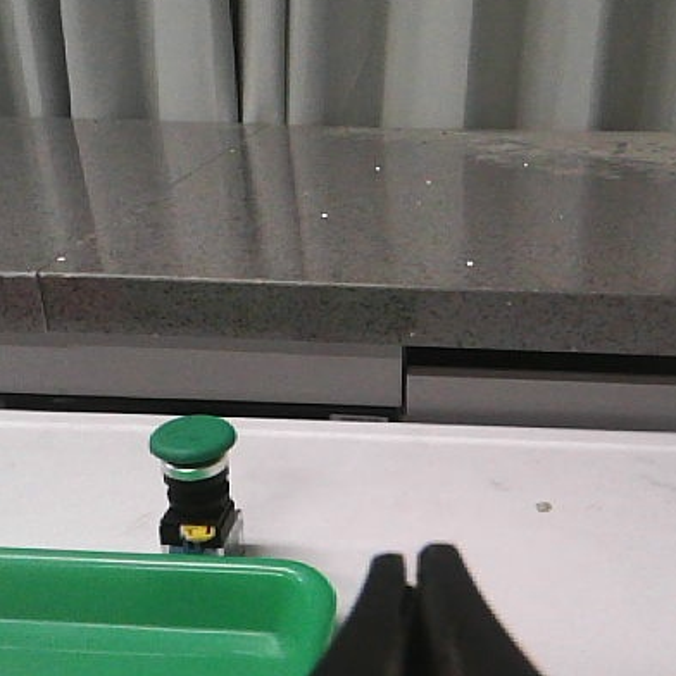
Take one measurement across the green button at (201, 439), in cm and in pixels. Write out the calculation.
Real size ≈ 3.7 cm
Opposite edges: (150, 439), (235, 439)
Size in the image = 235 - 150 = 85 px
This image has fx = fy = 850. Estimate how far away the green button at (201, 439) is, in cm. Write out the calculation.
Depth = focal length · real size / size in the image = 850 · 3.7 / 85 = 37.0 cm
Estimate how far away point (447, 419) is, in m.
0.56
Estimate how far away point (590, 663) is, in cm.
36.4
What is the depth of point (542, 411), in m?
0.56
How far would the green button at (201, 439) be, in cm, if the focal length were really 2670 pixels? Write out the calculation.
Depth = focal length · real size / size in the image = 2670 · 3.7 / 85 = 116.2 cm
